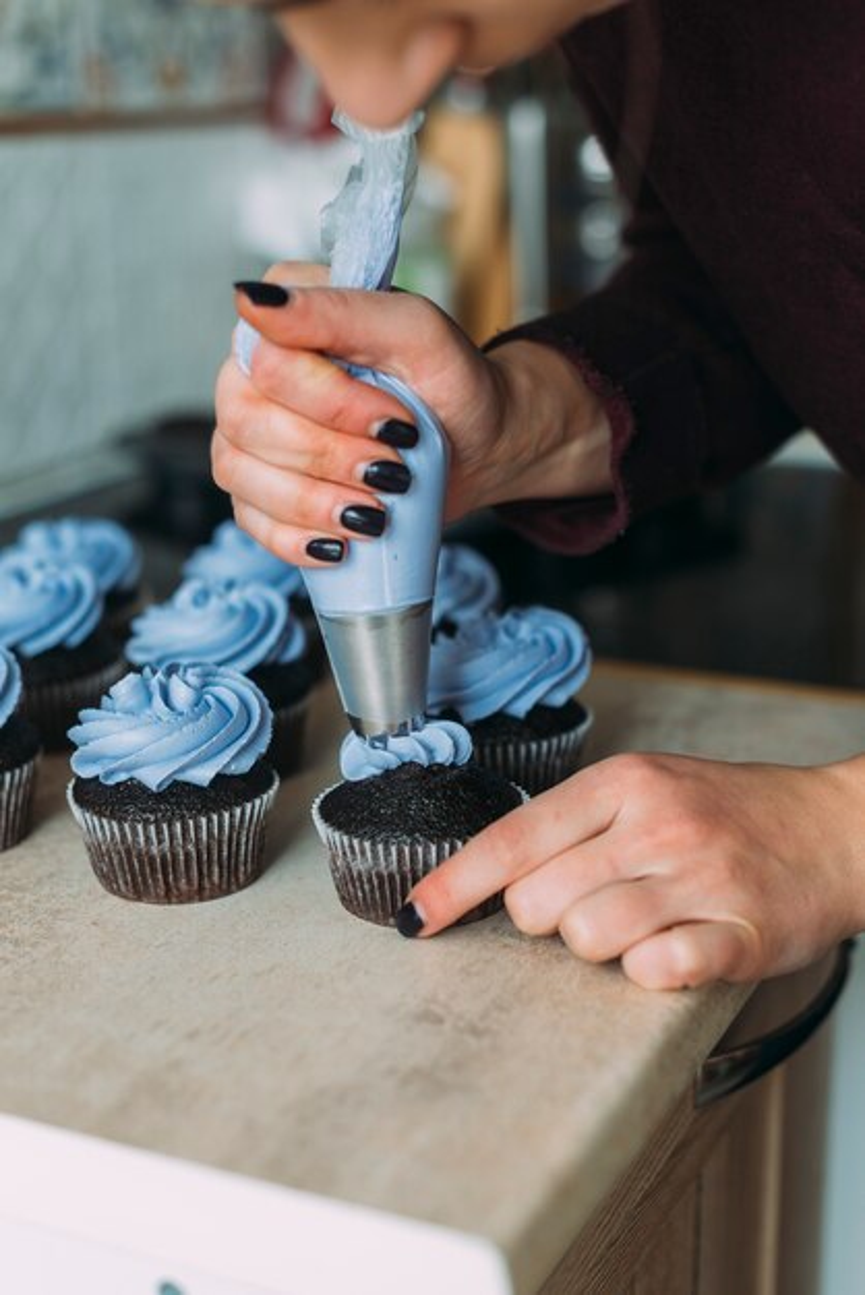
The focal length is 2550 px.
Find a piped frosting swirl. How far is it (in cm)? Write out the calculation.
Pixel: (172, 729)
Edges: (75, 743), (270, 712)
Apparent size = sqrt((270 - 75)^2 + (743 - 712)^2) = 197 px
Actual size: about 6.8 cm
Depth = focal length * actual size / apparent size = 2550 * 6.8 / 197 = 88.0 cm
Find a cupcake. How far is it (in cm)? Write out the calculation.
Pixel: (174, 785)
Edges: (162, 902), (187, 667)
Apparent size = sqrt((187 - 162)^2 + (902 - 667)^2) = 236 px
Actual size: about 8.1 cm
Depth = focal length * actual size / apparent size = 2550 * 8.1 / 236 = 87.5 cm
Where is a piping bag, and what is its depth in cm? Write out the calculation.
Pixel: (414, 522)
Edges: (371, 131), (383, 739)
Apparent size = sqrt((383 - 371)^2 + (739 - 131)^2) = 608 px
Actual size: about 19.7 cm
Depth = focal length * actual size / apparent size = 2550 * 19.7 / 608 = 82.6 cm
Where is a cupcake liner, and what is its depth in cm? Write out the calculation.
Pixel: (385, 869)
Edges: (327, 855), (501, 900)
Apparent size = sqrt((501 - 327)^2 + (900 - 855)^2) = 180 px
Actual size: about 5.9 cm
Depth = focal length * actual size / apparent size = 2550 * 5.9 / 180 = 83.6 cm
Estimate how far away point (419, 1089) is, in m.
0.749
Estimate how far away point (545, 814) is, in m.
0.818
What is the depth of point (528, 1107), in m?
0.740
